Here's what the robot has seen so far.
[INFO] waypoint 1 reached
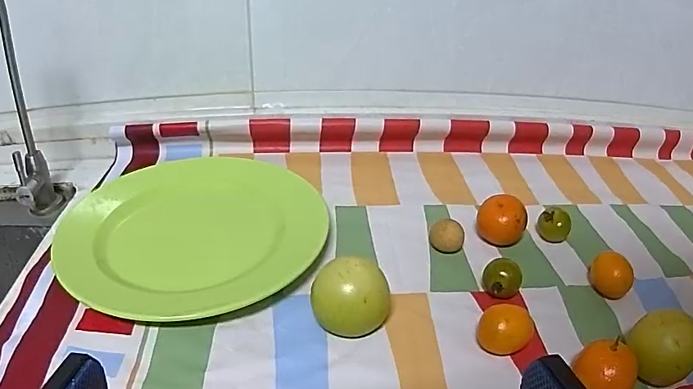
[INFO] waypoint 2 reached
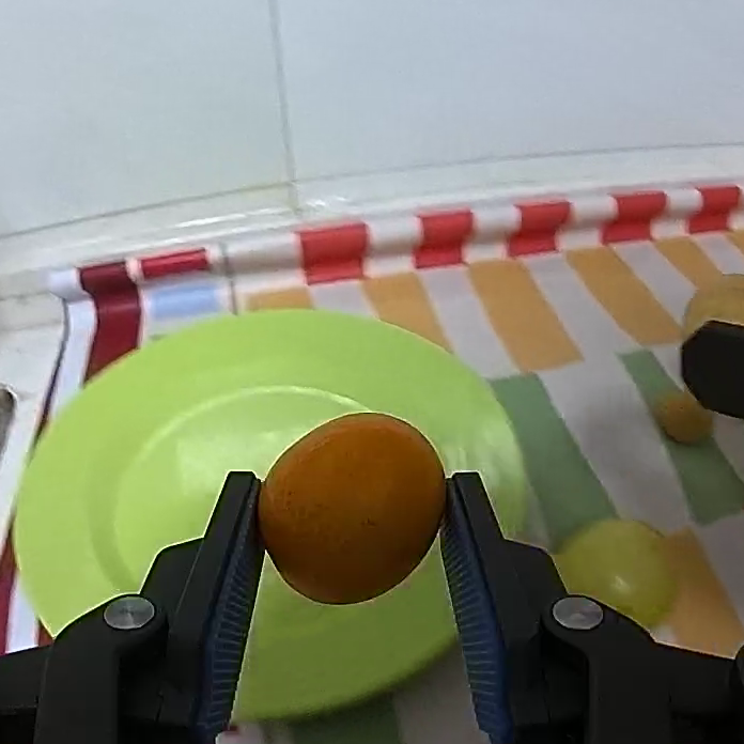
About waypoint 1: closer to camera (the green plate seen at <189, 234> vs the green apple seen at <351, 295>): green apple
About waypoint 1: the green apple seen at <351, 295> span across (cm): 5.0
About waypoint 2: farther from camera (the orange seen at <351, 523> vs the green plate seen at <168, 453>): green plate
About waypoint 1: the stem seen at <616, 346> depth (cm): 24.2
